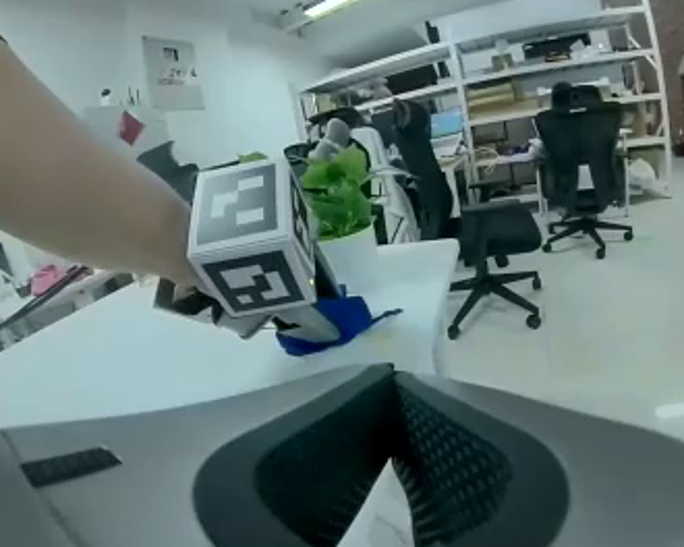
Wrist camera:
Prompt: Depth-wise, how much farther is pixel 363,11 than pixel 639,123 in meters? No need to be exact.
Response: 1.1 metres

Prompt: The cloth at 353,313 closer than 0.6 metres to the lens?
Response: yes

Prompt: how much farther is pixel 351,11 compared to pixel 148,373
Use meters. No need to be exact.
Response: 2.8 metres

